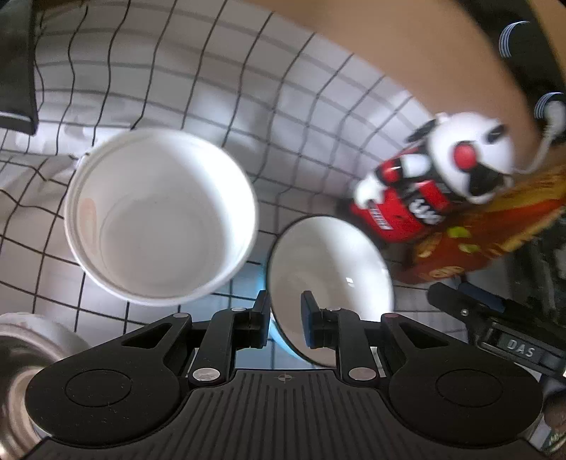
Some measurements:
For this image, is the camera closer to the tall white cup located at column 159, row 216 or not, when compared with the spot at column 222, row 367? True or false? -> false
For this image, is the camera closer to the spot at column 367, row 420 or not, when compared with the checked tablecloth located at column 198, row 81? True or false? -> true
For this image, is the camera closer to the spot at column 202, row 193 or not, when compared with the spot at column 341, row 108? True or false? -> true
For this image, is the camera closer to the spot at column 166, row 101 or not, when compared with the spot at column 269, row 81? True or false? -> true
